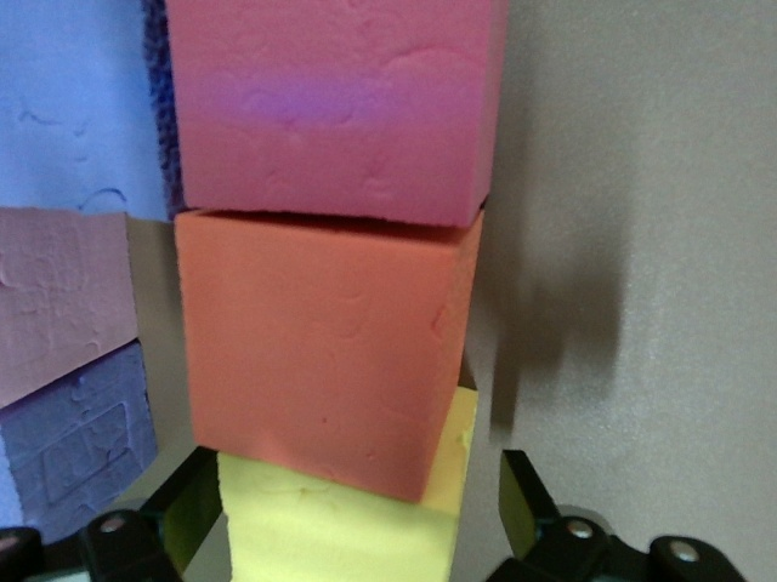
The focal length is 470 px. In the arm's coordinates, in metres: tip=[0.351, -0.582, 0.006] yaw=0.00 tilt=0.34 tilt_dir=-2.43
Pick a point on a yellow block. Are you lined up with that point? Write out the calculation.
Yellow block: pixel (339, 529)
Where the gripper would land: (362, 473)
Offset right in the image ≈ 0.009 m (as if seen from straight overhead; perspective puts the point's pixel left of the landing spot)
Offset up in the image ≈ 0.017 m (as if seen from straight overhead; perspective puts the point's pixel below the landing spot)
Image right, in the arm's axes = (cos(yaw), sin(yaw)) = (cos(0.00), sin(0.00)) = (1.000, 0.000)
Image up, in the arm's axes = (-sin(yaw), cos(yaw)) = (0.000, 1.000)
Move = offset right × image right + offset up × image up = 0.009 × (1.000, 0.000) + 0.017 × (0.000, 1.000) = (0.009, 0.017) m
Goal = tip + move = (0.351, -0.582) + (0.009, 0.017) = (0.360, -0.565) m
Distance to move = √(0.009² + 0.017²) = 0.019 m
Lined up (within 0.02 m)? 0.019 < 0.02, so yes
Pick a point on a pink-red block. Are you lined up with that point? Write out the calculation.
Pink-red block: pixel (329, 104)
Where the gripper would land: (362, 473)
Offset right in the image ≈ 0.014 m (as if seen from straight overhead; perspective puts the point's pixel left of the landing spot)
Offset up in the image ≈ 0.116 m
Image right, in the arm's axes = (cos(yaw), sin(yaw)) = (cos(0.00), sin(0.00)) = (1.000, 0.000)
Image up, in the arm's axes = (-sin(yaw), cos(yaw)) = (0.000, 1.000)
Move = offset right × image right + offset up × image up = 0.014 × (1.000, 0.000) + 0.116 × (0.000, 1.000) = (0.014, 0.116) m
Goal = tip + move = (0.351, -0.582) + (0.014, 0.116) = (0.365, -0.466) m
Distance to move = √(0.014² + 0.116²) = 0.117 m
Lined up (within 0.02 m)? 0.117 ≥ 0.02, so no
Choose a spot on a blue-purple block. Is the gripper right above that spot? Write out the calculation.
Blue-purple block: pixel (73, 97)
Where the gripper would land: (362, 473)
Offset right in the image ≈ -0.043 m
Offset up in the image ≈ 0.120 m
Image right, in the arm's axes = (cos(yaw), sin(yaw)) = (cos(0.00), sin(0.00)) = (1.000, 0.000)
Image up, in the arm's axes = (-sin(yaw), cos(yaw)) = (0.000, 1.000)
Move = offset right × image right + offset up × image up = -0.043 × (1.000, 0.000) + 0.120 × (0.000, 1.000) = (-0.043, 0.120) m
Goal = tip + move = (0.351, -0.582) + (-0.043, 0.120) = (0.308, -0.462) m
Distance to move = √((-0.043)² + 0.120²) = 0.127 m
Lined up (within 0.02 m)? 0.127 ≥ 0.02, so no
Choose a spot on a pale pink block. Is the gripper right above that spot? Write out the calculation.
Pale pink block: pixel (60, 298)
Where the gripper would land: (362, 473)
Offset right in the image ≈ -0.094 m
Offset up in the image ≈ 0.064 m
Image right, in the arm's axes = (cos(yaw), sin(yaw)) = (cos(0.00), sin(0.00)) = (1.000, 0.000)
Image up, in the arm's axes = (-sin(yaw), cos(yaw)) = (0.000, 1.000)
Move = offset right × image right + offset up × image up = -0.094 × (1.000, 0.000) + 0.064 × (0.000, 1.000) = (-0.094, 0.064) m
Goal = tip + move = (0.351, -0.582) + (-0.094, 0.064) = (0.257, -0.518) m
Distance to move = √((-0.094)² + 0.064²) = 0.114 m
Lined up (within 0.02 m)? 0.114 ≥ 0.02, so no
